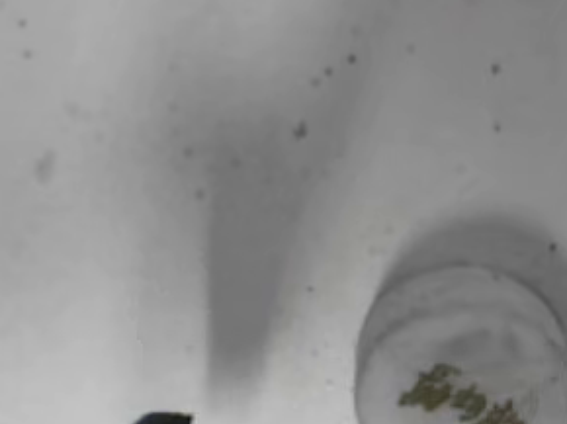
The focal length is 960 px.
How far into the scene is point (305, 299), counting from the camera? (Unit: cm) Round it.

13 cm.

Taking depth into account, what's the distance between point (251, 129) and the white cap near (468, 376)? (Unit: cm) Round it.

4 cm.

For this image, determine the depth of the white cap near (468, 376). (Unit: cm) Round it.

12 cm.

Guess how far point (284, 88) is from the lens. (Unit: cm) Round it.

12 cm.

